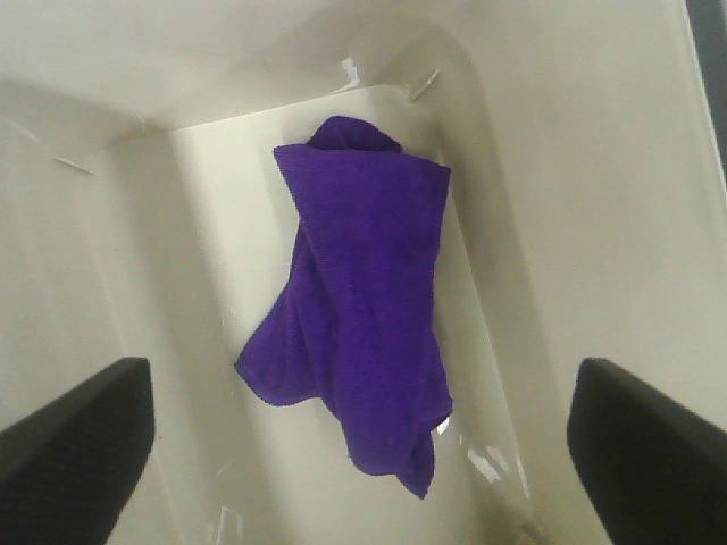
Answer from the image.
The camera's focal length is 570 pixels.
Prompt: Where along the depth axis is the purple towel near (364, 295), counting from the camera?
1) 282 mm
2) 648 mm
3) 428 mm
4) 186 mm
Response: 1) 282 mm

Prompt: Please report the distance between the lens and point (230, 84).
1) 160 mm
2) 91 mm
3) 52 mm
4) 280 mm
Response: 4) 280 mm

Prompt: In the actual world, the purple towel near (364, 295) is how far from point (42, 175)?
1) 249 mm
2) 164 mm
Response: 2) 164 mm

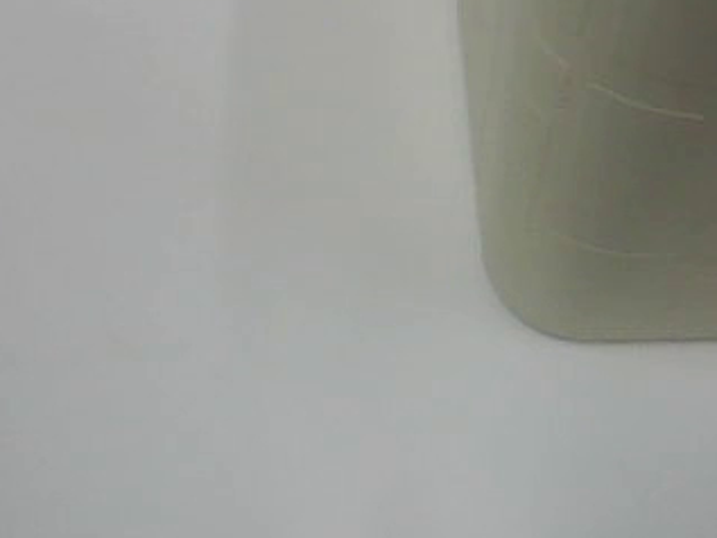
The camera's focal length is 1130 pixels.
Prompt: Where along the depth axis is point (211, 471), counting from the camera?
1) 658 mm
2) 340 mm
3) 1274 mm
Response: 2) 340 mm

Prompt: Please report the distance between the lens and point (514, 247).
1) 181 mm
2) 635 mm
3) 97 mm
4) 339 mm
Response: 4) 339 mm

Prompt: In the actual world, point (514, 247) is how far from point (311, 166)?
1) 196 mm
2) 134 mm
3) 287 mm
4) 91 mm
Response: 4) 91 mm

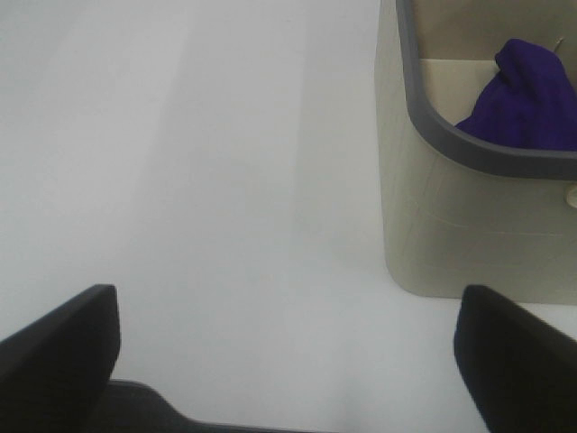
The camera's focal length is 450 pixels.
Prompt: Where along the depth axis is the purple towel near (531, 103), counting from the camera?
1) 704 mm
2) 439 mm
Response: 2) 439 mm

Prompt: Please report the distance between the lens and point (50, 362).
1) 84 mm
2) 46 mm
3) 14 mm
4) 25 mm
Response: 1) 84 mm

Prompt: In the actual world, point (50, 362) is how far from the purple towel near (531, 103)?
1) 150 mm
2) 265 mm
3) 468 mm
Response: 3) 468 mm

